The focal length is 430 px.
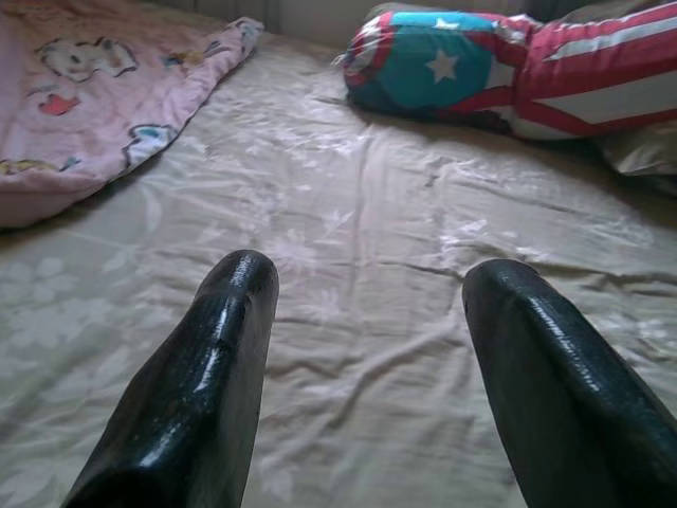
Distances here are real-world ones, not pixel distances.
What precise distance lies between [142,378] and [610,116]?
1049 millimetres

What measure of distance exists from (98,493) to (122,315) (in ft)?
1.493

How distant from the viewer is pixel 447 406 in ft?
1.487

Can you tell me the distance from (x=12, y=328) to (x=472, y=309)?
479 mm

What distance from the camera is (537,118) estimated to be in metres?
0.940

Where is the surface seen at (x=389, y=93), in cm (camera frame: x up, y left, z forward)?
(36.0, -11.5, 94.7)

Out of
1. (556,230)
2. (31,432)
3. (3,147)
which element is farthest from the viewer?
(556,230)

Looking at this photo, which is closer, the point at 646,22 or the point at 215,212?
the point at 215,212

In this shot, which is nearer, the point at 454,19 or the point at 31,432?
the point at 31,432

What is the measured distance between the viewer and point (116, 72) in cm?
83.4

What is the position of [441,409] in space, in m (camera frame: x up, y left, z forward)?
(-0.164, -0.110, 0.449)

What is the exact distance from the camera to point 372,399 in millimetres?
443

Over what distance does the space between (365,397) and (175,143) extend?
0.545 meters

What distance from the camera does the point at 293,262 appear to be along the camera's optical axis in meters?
0.575

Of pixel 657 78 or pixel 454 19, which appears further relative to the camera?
pixel 454 19

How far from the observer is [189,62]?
92.8cm

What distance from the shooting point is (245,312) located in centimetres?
7.5

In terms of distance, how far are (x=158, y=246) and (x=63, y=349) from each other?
172mm

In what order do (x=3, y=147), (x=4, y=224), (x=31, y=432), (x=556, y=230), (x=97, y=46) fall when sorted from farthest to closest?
(x=97, y=46) > (x=556, y=230) > (x=3, y=147) > (x=4, y=224) > (x=31, y=432)

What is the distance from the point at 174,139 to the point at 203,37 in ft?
1.453

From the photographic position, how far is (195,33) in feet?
3.471

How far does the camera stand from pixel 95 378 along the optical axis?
0.400m

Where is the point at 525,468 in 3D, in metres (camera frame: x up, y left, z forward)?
(-0.038, -0.033, 0.075)
